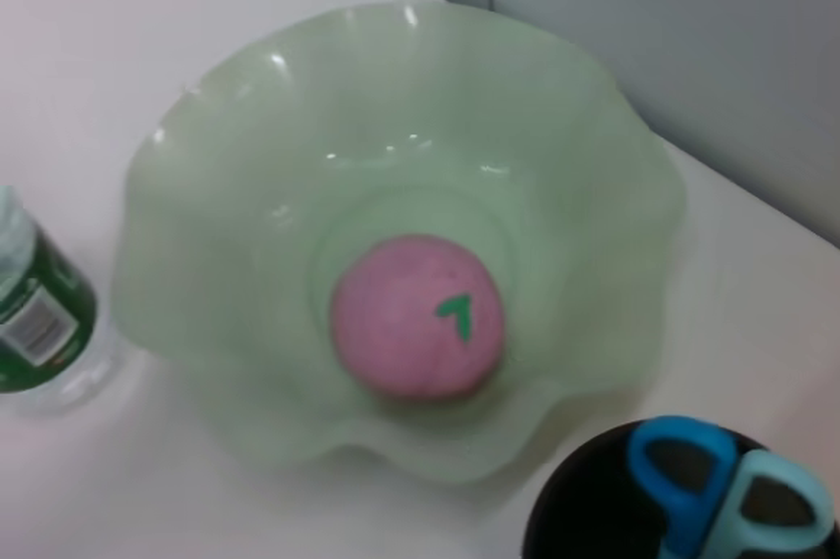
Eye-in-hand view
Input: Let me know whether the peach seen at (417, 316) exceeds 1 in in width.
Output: yes
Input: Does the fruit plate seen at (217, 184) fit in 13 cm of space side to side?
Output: no
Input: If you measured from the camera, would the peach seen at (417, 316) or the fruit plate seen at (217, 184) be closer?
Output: The peach sits closer.
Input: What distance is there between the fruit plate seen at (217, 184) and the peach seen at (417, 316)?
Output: That's roughly 12.0 cm.
